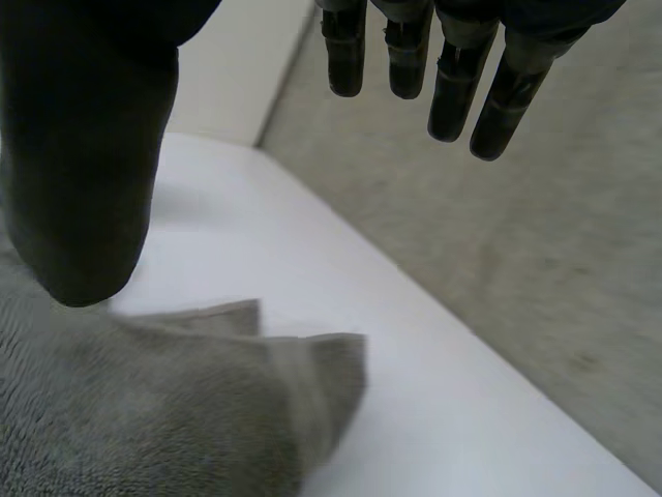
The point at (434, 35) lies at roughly 679 mm from the camera.
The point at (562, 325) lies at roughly 553 mm from the camera.
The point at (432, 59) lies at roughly 680 mm from the camera.
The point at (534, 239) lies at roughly 578 mm from the camera.
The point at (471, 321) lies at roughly 637 mm from the camera.
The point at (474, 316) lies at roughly 634 mm from the camera.
